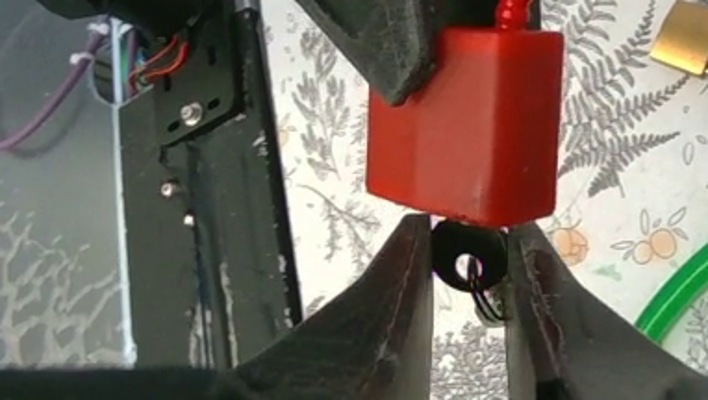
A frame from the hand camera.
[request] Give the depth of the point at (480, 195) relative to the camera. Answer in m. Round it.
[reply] around 0.12 m
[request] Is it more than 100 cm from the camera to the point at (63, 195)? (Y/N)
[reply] N
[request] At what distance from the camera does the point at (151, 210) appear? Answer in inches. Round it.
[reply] around 21 in
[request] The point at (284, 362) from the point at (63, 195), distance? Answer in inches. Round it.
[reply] around 22 in
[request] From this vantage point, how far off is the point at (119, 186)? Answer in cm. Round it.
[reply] around 56 cm
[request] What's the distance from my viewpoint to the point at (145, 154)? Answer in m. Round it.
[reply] around 0.55 m
